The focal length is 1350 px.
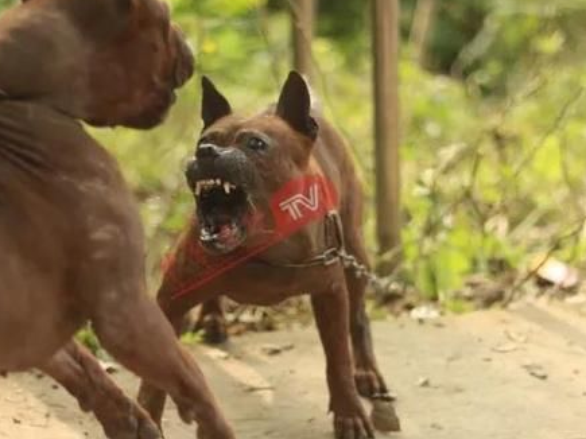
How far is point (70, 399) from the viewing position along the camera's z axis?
4592 mm

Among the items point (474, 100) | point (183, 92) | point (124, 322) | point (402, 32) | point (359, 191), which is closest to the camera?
point (124, 322)

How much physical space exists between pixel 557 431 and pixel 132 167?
412 cm

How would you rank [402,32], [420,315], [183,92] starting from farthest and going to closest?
[402,32]
[183,92]
[420,315]

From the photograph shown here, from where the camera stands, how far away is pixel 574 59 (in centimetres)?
1030

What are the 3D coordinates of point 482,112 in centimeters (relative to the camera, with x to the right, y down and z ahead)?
(133, -75, 954)

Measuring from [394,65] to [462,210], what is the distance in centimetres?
155

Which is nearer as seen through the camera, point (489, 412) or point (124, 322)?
point (124, 322)

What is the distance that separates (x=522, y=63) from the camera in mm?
10100

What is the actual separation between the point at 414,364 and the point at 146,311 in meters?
2.18

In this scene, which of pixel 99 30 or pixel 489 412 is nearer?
pixel 99 30

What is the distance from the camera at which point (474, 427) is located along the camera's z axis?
447 cm

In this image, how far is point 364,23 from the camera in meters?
11.6

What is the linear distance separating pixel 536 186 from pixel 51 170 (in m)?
5.27

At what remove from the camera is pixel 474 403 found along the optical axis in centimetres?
469

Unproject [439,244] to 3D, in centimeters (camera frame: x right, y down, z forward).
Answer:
(69, 12, 635)

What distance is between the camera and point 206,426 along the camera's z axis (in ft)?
10.6

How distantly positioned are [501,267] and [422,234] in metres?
0.66

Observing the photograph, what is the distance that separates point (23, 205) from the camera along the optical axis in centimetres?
301

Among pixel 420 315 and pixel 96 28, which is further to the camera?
pixel 420 315

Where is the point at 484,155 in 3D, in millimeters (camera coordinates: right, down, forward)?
(1028, -344, 7293)

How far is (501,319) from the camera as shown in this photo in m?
5.65

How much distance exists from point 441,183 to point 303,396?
2545 millimetres
